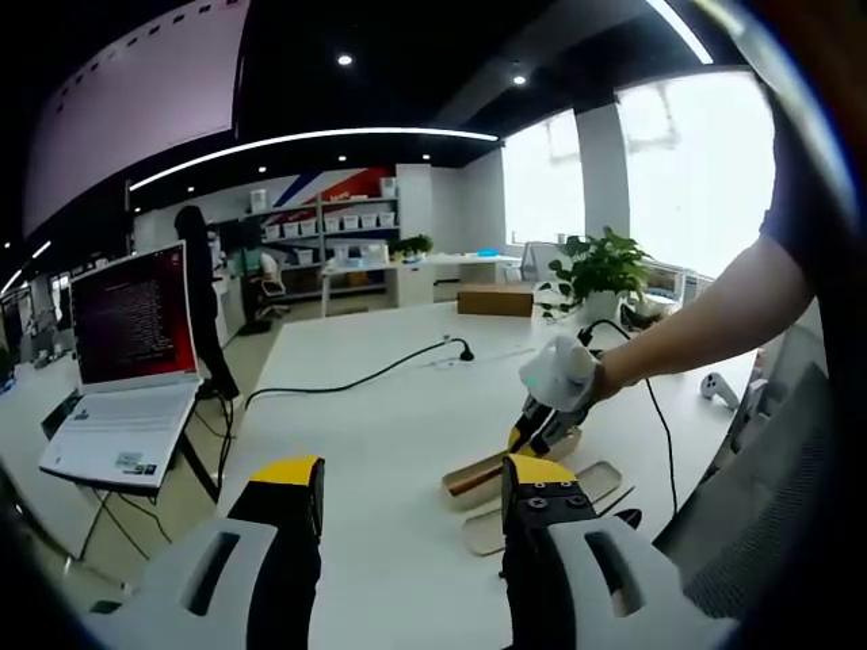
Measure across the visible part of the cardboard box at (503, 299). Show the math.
Real size ≈ 29.5 cm
Edges: (458, 299), (533, 299)
Size in pixels = 533 − 458 = 75 px
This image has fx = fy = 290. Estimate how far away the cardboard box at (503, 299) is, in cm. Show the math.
Depth = focal length × real size / size in pixels = 290 × 29.5 / 75 = 114.1 cm
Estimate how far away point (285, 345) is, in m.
0.884
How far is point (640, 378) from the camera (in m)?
0.256
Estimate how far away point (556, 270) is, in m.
1.047
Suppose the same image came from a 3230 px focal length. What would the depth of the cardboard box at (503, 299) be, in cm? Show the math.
Depth = focal length × real size / size in pixels = 3230 × 29.5 / 75 = 1270.5 cm
